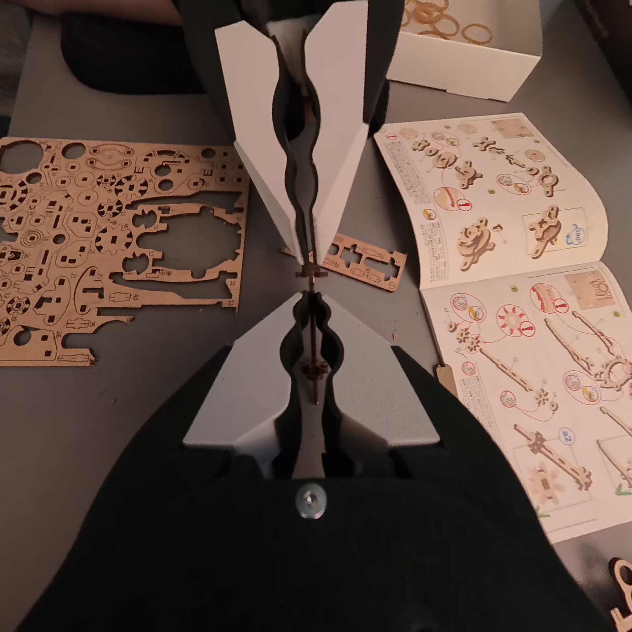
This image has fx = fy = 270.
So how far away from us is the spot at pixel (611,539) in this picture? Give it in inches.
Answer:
5.7
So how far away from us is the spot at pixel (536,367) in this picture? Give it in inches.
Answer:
6.7
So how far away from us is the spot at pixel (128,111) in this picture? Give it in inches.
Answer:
8.2
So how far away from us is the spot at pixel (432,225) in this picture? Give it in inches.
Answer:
7.0
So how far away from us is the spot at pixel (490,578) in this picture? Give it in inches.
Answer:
1.6
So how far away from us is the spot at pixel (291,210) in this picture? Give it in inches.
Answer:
4.9
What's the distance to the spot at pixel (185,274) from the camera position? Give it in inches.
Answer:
6.7
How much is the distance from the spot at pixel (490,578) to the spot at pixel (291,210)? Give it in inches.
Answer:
5.1
